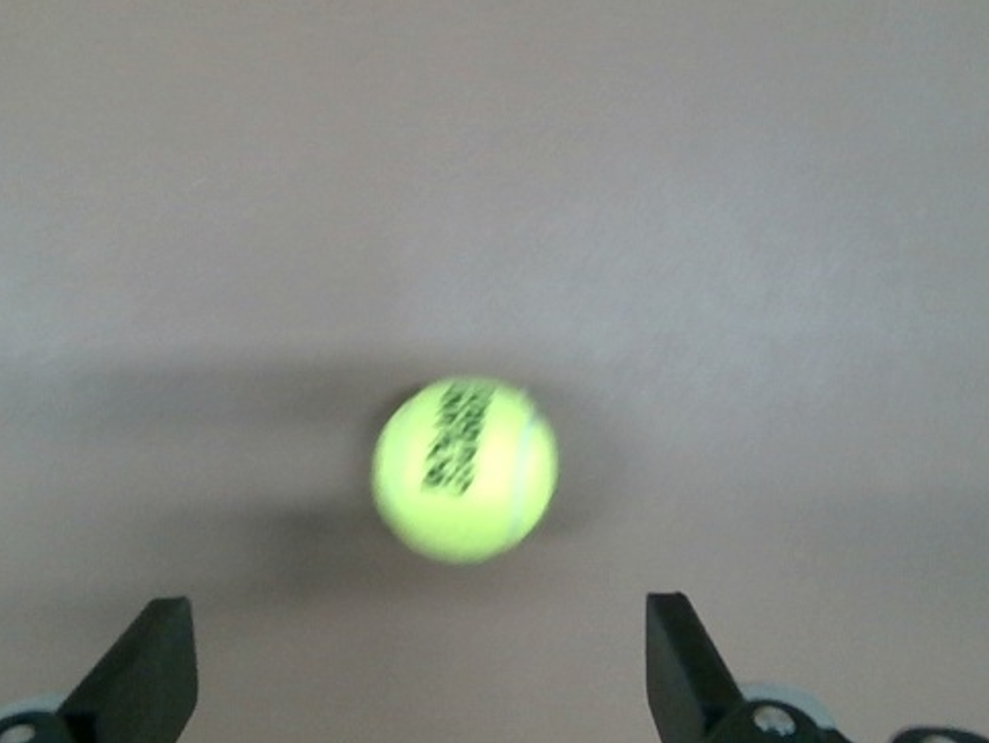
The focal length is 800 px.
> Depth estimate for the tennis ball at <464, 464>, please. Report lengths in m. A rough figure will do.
I'd estimate 0.28 m.
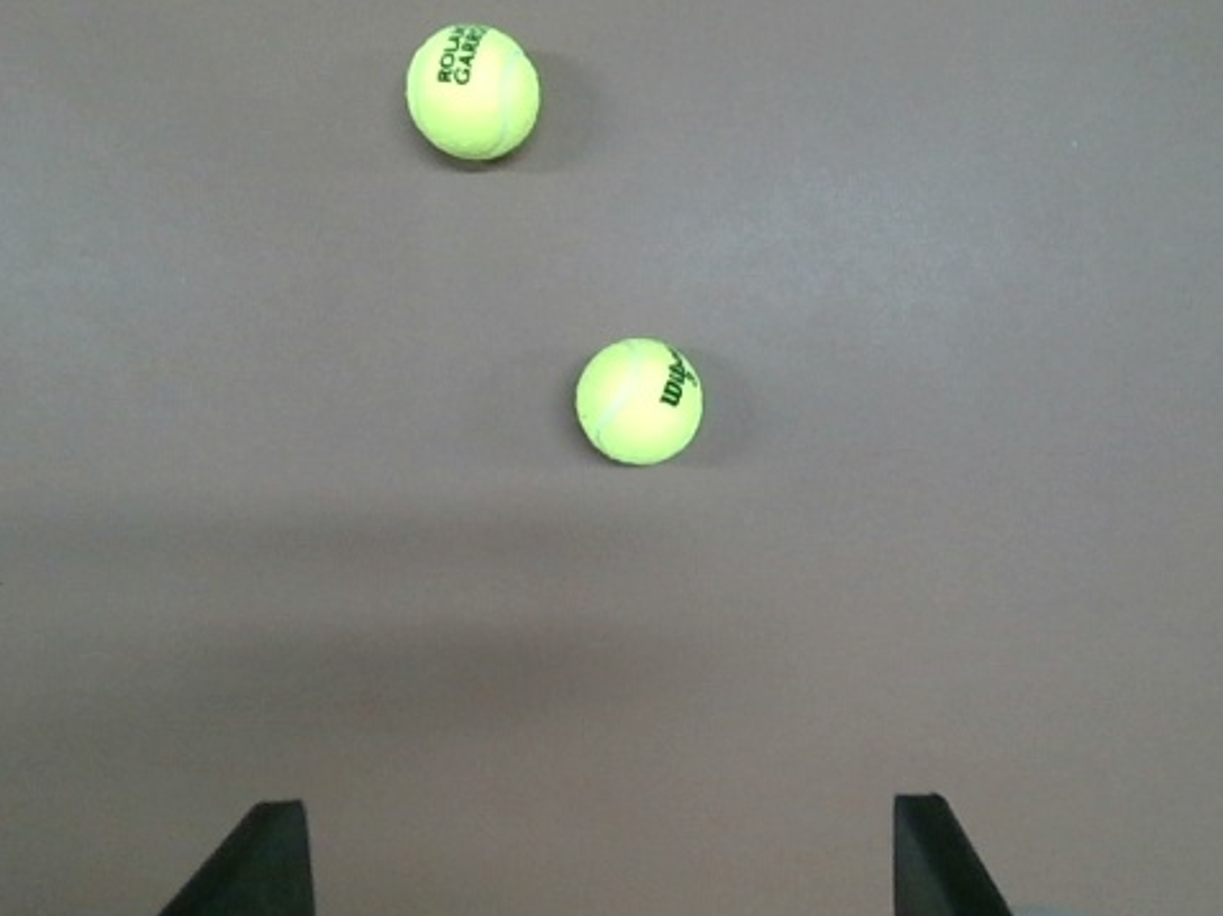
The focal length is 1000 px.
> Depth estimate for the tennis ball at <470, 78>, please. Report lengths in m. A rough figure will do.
I'd estimate 0.50 m.
